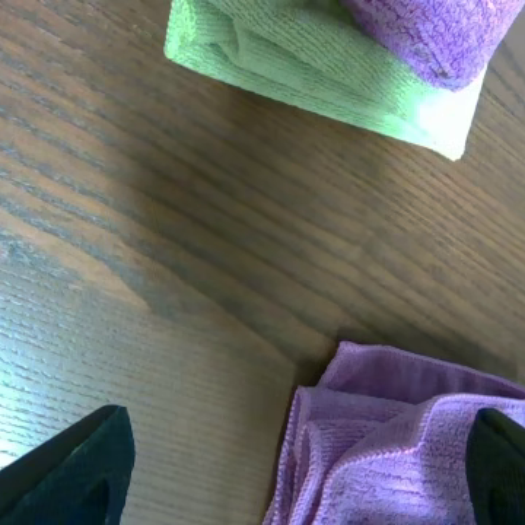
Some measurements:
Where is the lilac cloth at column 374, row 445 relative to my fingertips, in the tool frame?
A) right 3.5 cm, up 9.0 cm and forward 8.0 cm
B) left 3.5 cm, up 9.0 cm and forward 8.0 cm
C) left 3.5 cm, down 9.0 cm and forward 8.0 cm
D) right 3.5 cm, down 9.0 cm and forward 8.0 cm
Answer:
D) right 3.5 cm, down 9.0 cm and forward 8.0 cm
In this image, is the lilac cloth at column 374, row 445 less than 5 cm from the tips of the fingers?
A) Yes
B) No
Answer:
B) No
